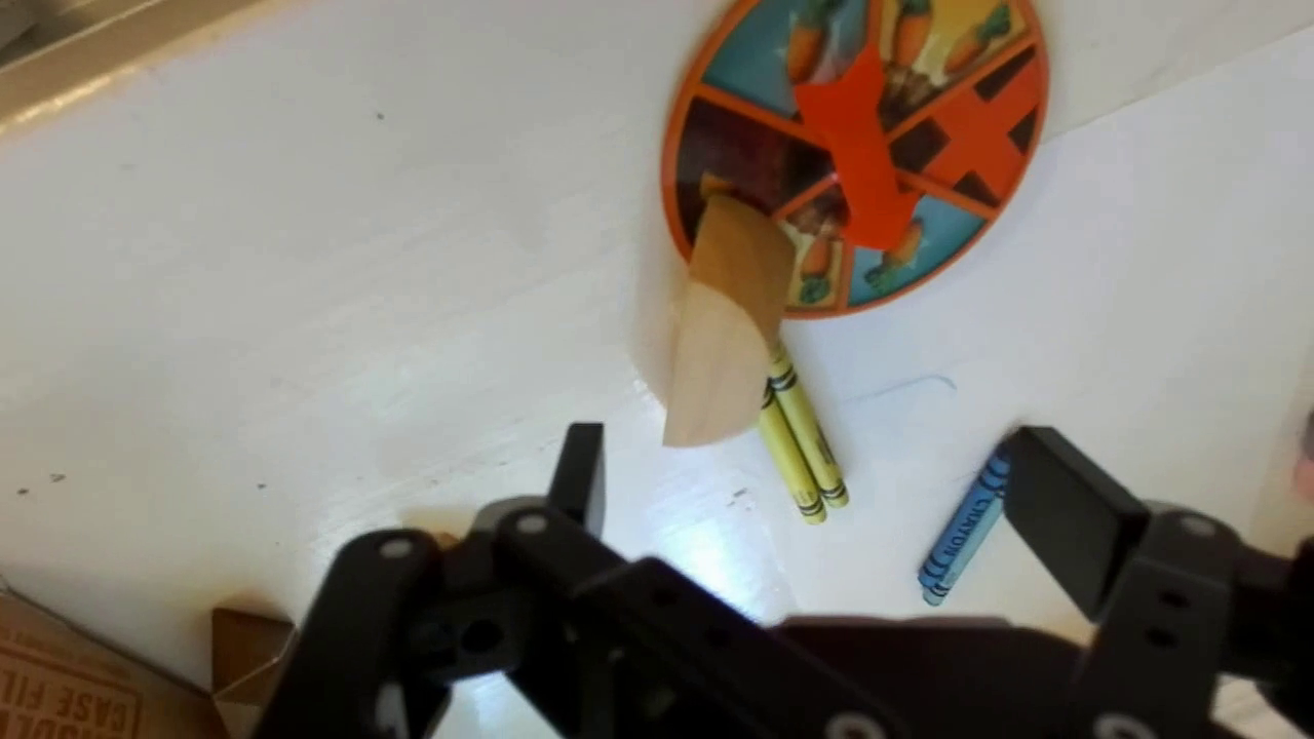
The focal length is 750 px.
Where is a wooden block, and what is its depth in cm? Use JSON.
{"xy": [741, 268], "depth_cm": 17.4}
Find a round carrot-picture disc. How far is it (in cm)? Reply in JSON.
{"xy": [932, 68], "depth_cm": 17.5}
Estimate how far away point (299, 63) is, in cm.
14.3
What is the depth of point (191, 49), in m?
0.138
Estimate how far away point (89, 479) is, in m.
0.188
